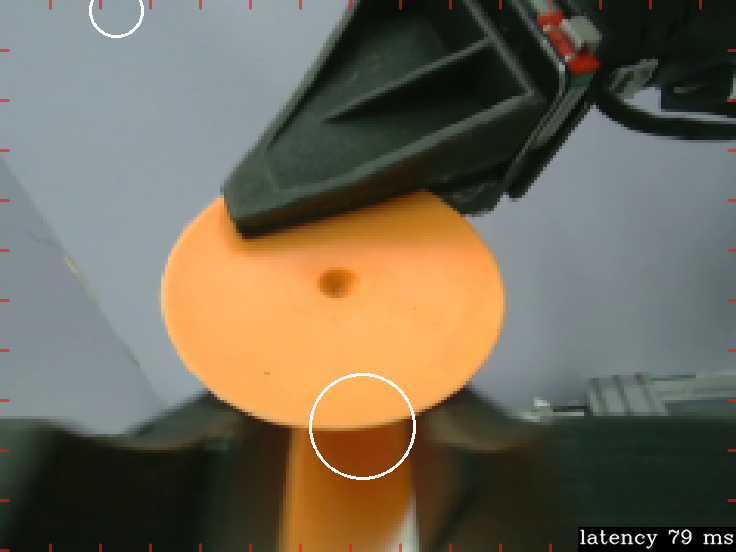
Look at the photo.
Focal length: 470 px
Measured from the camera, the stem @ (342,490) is 0.12 m away.
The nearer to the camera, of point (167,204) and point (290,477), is point (290,477).
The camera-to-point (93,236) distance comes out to 0.71 m.
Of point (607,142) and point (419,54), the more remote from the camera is point (607,142).
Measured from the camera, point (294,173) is 0.11 m away.
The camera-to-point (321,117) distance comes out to 0.12 m.
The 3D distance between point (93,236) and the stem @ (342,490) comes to 0.73 m.
